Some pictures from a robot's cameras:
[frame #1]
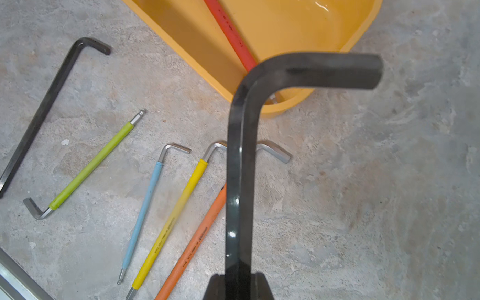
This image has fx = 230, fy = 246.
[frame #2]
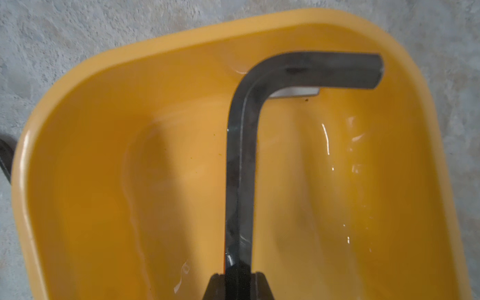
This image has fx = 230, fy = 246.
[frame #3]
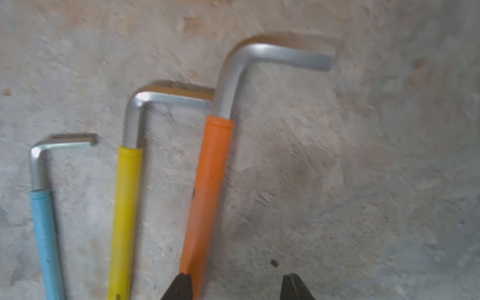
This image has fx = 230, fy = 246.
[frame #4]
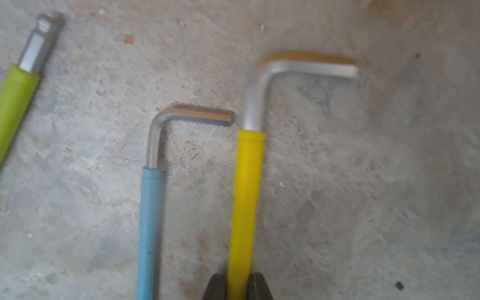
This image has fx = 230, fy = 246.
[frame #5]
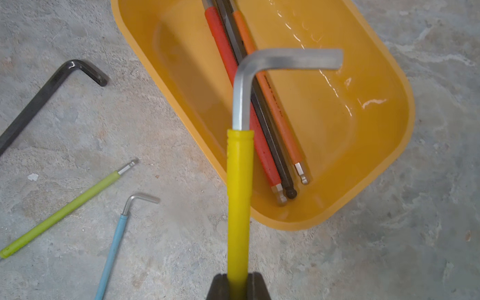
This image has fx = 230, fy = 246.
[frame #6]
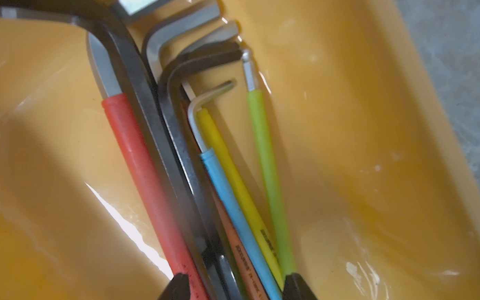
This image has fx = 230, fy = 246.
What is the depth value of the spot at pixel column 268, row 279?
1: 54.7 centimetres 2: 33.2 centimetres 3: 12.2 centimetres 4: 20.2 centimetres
3
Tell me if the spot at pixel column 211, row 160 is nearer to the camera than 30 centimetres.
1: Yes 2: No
1
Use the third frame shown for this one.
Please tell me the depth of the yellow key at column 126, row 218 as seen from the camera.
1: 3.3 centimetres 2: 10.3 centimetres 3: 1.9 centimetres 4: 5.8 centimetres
2
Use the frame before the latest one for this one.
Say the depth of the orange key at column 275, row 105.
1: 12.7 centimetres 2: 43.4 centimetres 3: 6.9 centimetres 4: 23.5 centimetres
4
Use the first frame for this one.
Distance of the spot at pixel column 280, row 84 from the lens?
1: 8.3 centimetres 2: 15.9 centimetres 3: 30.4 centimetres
1
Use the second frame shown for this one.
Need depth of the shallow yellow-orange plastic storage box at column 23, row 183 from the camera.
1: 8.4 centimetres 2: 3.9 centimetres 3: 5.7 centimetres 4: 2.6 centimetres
1
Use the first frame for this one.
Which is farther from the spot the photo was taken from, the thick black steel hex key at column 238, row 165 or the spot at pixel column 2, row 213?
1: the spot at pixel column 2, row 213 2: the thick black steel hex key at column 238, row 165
1
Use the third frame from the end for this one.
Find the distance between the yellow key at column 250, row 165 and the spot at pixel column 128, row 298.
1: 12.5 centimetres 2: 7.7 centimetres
2
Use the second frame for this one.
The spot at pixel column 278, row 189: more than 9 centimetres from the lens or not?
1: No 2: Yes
2
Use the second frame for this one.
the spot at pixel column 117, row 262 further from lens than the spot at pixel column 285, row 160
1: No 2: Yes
1
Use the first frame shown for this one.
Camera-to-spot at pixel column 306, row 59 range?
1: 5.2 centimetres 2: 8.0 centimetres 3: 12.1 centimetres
2
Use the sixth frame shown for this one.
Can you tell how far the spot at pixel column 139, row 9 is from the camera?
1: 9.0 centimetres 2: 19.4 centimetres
1
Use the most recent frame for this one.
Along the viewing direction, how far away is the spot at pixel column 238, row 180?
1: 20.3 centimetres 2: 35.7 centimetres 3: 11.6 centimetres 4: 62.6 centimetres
3
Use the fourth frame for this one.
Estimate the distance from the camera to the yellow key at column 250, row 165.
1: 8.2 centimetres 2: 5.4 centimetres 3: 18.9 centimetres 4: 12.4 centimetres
1
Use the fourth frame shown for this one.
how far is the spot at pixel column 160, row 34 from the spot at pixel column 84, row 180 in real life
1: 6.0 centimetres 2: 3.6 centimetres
1
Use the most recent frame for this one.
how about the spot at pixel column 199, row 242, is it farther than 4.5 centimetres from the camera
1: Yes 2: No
1
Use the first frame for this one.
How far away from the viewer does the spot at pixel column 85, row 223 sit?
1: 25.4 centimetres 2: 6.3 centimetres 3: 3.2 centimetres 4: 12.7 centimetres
1
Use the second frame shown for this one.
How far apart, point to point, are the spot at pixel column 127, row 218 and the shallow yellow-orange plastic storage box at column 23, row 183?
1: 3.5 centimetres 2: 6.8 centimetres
2
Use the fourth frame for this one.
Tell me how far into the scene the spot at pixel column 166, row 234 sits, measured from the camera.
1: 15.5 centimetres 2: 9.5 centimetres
2
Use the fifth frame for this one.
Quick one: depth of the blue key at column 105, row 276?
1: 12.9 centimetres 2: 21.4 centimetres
2
